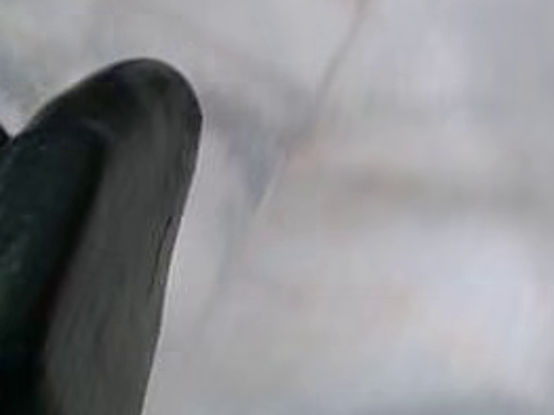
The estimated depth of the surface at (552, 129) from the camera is 78 cm.
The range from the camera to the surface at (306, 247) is 79 cm.
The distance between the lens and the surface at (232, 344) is 78 cm.
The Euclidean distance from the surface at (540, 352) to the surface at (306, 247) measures 22 cm.
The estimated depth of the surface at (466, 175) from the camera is 78 cm.
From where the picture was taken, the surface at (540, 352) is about 72 cm away.
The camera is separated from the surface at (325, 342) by 76 cm.
